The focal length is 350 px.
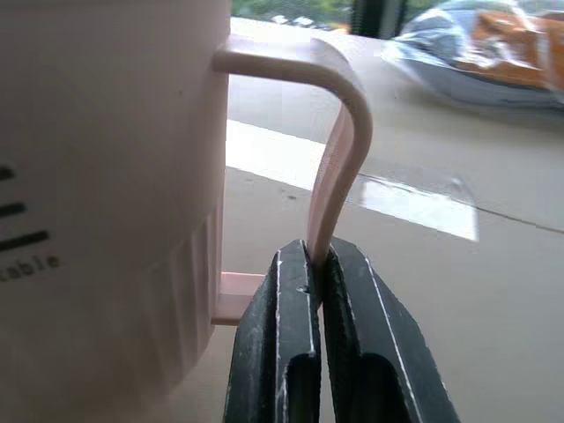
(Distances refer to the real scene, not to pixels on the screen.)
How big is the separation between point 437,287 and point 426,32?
28.3 centimetres

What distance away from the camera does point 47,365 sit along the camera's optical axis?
0.07 metres

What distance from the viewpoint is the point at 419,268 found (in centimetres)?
16.9

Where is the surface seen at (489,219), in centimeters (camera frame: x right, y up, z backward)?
(12.5, -0.6, -20.2)

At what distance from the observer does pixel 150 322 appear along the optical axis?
3.25 inches

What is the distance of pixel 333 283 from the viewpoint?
0.245 ft

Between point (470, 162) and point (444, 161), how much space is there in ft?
0.06

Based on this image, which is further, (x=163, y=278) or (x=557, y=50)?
(x=557, y=50)

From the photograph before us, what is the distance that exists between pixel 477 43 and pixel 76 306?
37.7 centimetres

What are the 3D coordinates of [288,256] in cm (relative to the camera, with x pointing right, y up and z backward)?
(0.3, -1.1, -8.1)

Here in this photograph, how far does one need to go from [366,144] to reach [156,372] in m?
0.08

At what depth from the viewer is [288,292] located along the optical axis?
7.0 centimetres

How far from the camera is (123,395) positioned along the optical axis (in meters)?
0.09

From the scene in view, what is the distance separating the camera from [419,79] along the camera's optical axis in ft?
1.16

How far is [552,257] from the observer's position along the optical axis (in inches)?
7.11

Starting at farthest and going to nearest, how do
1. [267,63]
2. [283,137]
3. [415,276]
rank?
[283,137], [415,276], [267,63]

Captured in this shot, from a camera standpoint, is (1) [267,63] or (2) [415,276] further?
(2) [415,276]

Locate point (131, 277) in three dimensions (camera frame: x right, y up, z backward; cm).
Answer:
(-3.0, -1.4, -7.2)

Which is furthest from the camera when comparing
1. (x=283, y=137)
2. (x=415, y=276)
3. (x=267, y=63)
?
(x=283, y=137)

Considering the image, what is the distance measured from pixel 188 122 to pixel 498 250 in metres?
0.18

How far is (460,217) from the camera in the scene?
0.20 m

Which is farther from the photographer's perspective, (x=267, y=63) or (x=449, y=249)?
(x=449, y=249)

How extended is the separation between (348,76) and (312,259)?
41mm
